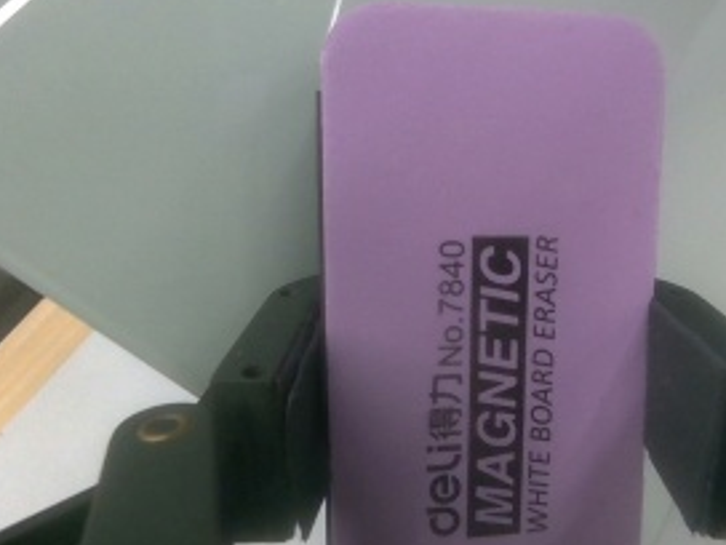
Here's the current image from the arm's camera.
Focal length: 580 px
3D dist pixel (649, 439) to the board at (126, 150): 3.6 inches.
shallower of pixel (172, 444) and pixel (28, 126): Pixel (172, 444).
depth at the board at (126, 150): 3.8 inches.
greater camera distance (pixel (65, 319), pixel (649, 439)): Pixel (65, 319).
